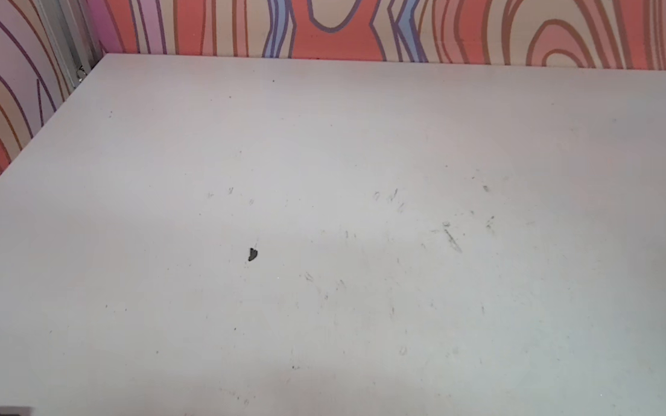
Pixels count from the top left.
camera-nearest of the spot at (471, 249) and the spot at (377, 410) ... the spot at (377, 410)
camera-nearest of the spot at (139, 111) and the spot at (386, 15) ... the spot at (139, 111)
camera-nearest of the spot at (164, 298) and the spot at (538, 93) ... the spot at (164, 298)
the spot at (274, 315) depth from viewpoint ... 20.0 centimetres
